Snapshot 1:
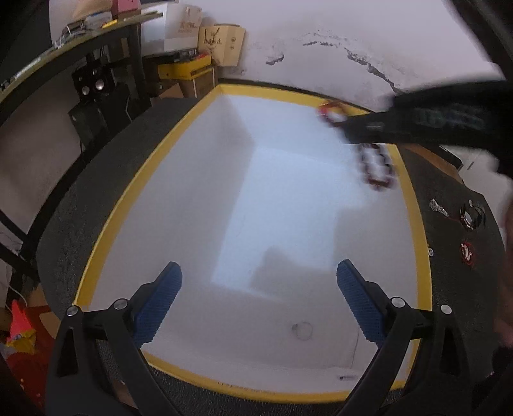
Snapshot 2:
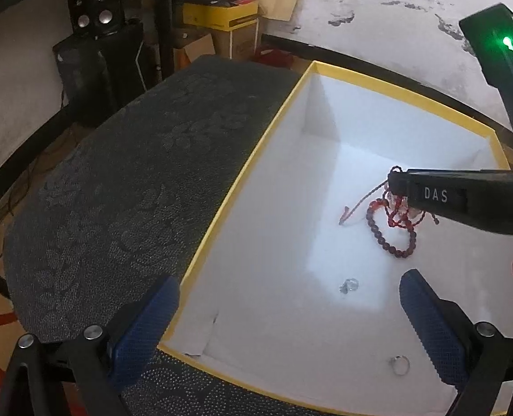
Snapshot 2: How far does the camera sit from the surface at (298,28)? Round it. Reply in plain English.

I'd estimate 136 centimetres.

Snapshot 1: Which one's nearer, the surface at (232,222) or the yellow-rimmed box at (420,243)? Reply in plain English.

Closer: the yellow-rimmed box at (420,243)

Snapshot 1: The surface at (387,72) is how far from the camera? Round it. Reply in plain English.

Its depth is about 94 centimetres.

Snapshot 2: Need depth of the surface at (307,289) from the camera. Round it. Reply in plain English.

23 centimetres.

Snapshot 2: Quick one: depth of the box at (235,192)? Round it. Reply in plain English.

About 17 centimetres.

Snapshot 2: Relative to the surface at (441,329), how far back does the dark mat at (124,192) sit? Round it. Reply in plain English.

22 centimetres behind.

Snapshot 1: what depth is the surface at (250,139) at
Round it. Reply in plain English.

Estimated at 31 centimetres.

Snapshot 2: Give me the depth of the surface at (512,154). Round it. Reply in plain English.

112 centimetres, roughly.

